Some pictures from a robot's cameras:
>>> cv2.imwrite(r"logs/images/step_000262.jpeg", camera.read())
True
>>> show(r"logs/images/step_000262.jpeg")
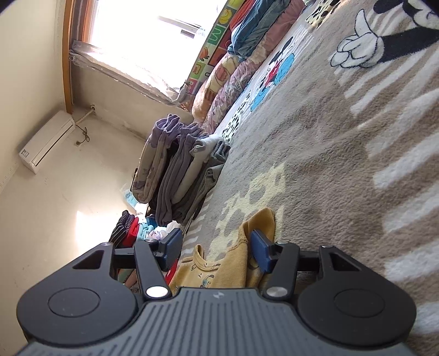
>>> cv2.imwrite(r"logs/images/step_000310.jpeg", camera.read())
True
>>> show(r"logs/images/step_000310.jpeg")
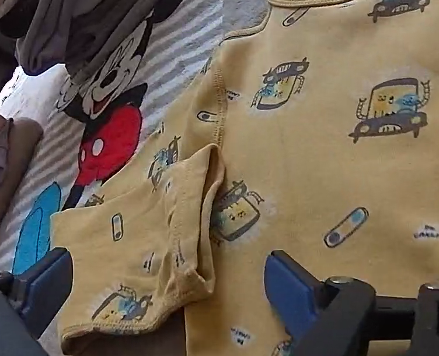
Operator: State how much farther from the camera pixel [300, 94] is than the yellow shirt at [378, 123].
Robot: 0.039 m
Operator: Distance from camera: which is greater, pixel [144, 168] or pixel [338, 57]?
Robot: Pixel [144, 168]
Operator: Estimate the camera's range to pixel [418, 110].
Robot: 0.155 m
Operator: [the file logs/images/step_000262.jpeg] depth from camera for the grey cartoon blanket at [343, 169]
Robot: 0.108 m
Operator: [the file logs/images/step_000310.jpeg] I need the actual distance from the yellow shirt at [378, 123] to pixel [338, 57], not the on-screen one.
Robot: 0.049 m
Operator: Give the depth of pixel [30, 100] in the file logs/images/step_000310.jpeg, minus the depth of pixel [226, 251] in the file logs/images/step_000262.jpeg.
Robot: 0.411 m
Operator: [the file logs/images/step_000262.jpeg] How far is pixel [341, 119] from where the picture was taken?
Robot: 0.128 m
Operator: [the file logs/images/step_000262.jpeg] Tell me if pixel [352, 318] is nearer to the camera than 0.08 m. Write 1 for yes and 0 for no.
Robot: 1
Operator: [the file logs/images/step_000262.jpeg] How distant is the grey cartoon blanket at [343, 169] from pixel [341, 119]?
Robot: 0.049 m
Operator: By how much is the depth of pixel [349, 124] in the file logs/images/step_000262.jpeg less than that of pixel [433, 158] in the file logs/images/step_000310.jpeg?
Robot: 0.025 m
